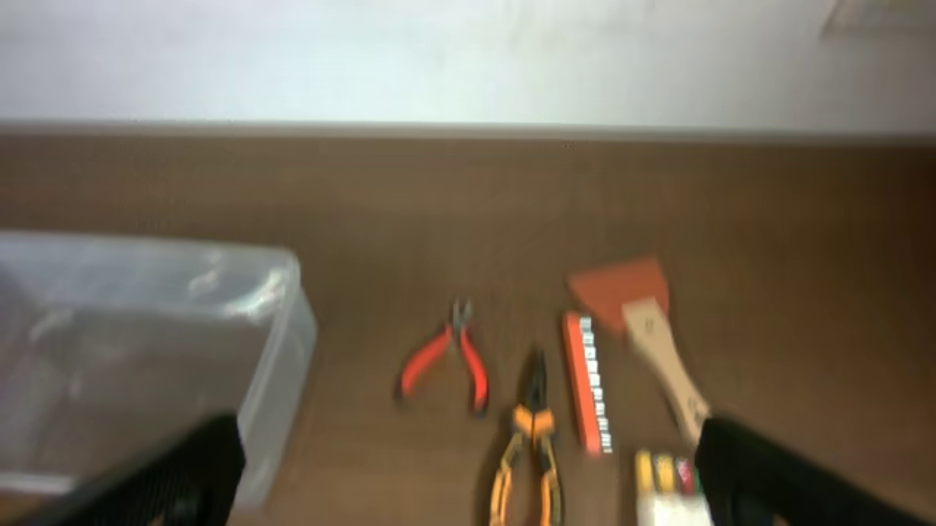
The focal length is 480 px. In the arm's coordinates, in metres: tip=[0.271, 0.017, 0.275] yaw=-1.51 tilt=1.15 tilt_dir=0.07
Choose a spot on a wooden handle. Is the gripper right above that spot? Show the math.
Wooden handle: at (645, 319)
Where the gripper would land: below the picture
Offset right in the picture ≈ 0.157 m
Offset up in the picture ≈ 0.210 m
Picture right, in the arm's axes = (cos(yaw), sin(yaw)) = (cos(-1.51), sin(-1.51)) = (0.061, -0.998)
Picture up, in the arm's axes = (-sin(yaw), cos(yaw)) = (0.998, 0.061)
Move = offset right * picture right + offset up * picture up = 0.157 * (0.061, -0.998) + 0.210 * (0.998, 0.061) = (0.219, -0.144) m
Target = tip + move = (0.271, 0.017) + (0.219, -0.144) = (0.490, -0.127) m
Distance to move = sqrt(0.219^2 + (-0.144)^2) = 0.262 m
Lined up (within 0.02 m)? 0.262 >= 0.02, so no
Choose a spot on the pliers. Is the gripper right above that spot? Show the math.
Pliers: at (454, 341)
Where the gripper would land: below the picture
Offset right in the picture ≈ -0.018 m
Offset up in the picture ≈ 0.198 m
Picture right, in the arm's axes = (cos(yaw), sin(yaw)) = (cos(-1.51), sin(-1.51)) = (0.061, -0.998)
Picture up, in the arm's axes = (-sin(yaw), cos(yaw)) = (0.998, 0.061)
Move = offset right * picture right + offset up * picture up = -0.018 * (0.061, -0.998) + 0.198 * (0.998, 0.061) = (0.197, 0.030) m
Target = tip + move = (0.271, 0.017) + (0.197, 0.030) = (0.468, 0.047) m
Distance to move = sqrt(0.197^2 + 0.030^2) = 0.199 m
Lined up (within 0.02 m)? 0.199 >= 0.02, so no
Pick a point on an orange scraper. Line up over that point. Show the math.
Orange scraper: at (622, 291)
Where the gripper would land: below the picture
Offset right in the picture ≈ 0.145 m
Offset up in the picture ≈ 0.249 m
Picture right, in the arm's axes = (cos(yaw), sin(yaw)) = (cos(-1.51), sin(-1.51)) = (0.061, -0.998)
Picture up, in the arm's axes = (-sin(yaw), cos(yaw)) = (0.998, 0.061)
Move = offset right * picture right + offset up * picture up = 0.145 * (0.061, -0.998) + 0.249 * (0.998, 0.061) = (0.257, -0.130) m
Target = tip + move = (0.271, 0.017) + (0.257, -0.130) = (0.528, -0.113) m
Distance to move = sqrt(0.257^2 + (-0.130)^2) = 0.288 m
Lined up before the move (within 0.02 m)? 0.288 >= 0.02, so no
